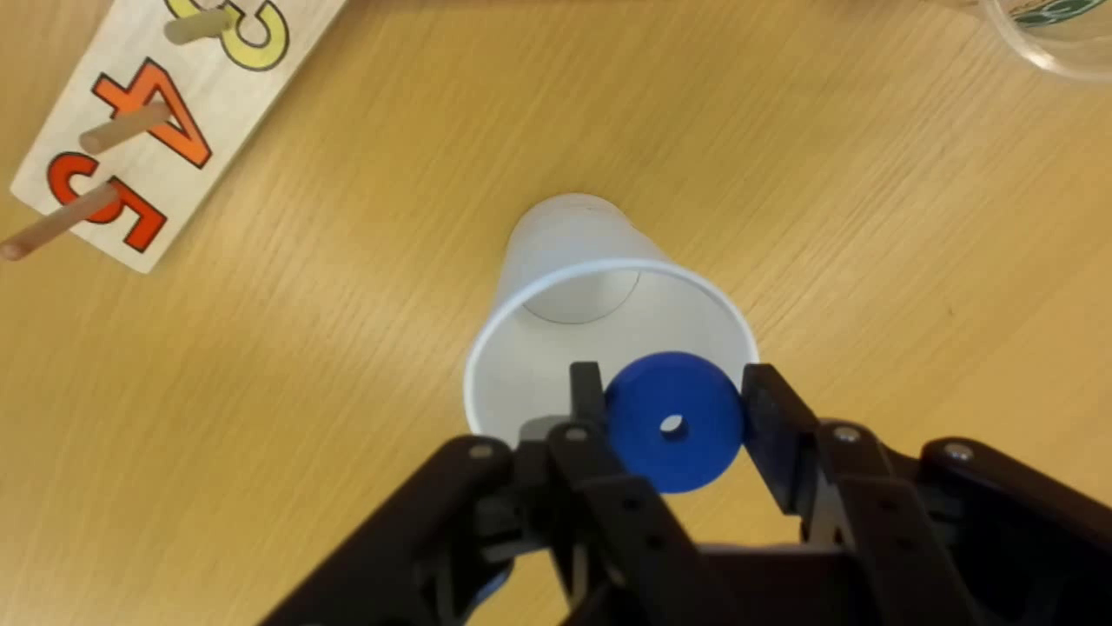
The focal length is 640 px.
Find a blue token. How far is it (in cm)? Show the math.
Location: (669, 386)
Edge pixels: (663, 352), (688, 491)
Span in the image = √((688 − 663)² + (491 − 352)²) = 141 px
Actual span ≈ 3.6 cm
Distance from the camera = focal length × actual span / span in the image = 640 × 3.6 / 141 = 16.3 cm
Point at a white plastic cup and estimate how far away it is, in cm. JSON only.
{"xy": [569, 229], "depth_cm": 21.1}
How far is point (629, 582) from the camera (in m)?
0.08
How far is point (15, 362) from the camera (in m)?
0.28
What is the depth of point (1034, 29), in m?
0.18
